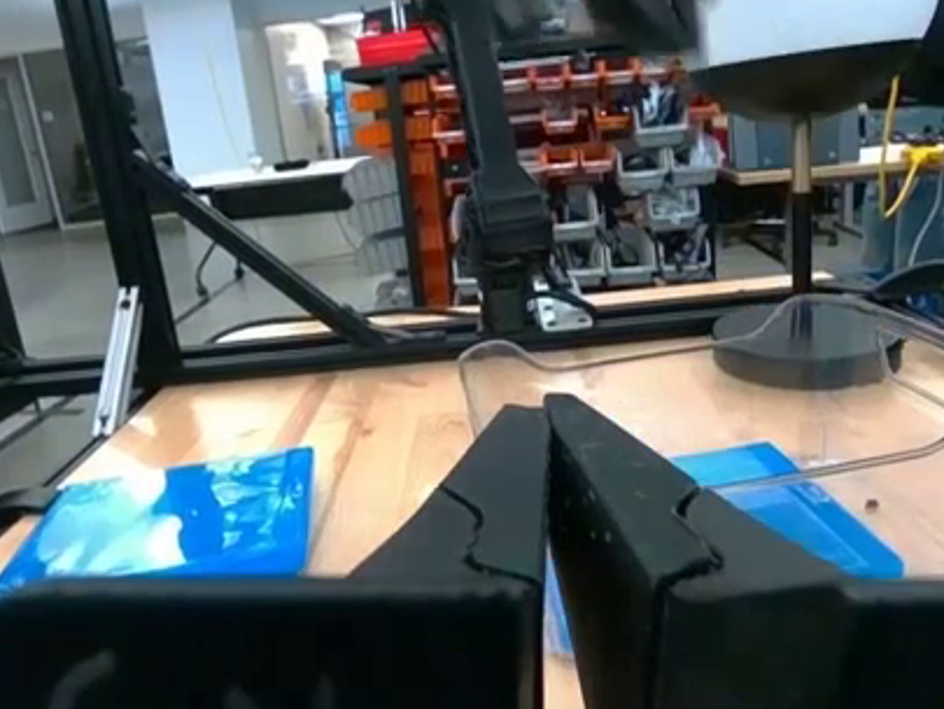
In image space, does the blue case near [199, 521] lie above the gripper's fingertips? no
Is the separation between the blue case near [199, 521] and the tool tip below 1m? yes
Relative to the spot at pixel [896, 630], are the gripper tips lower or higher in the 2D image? higher
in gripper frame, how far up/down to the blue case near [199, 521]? 0.231m down
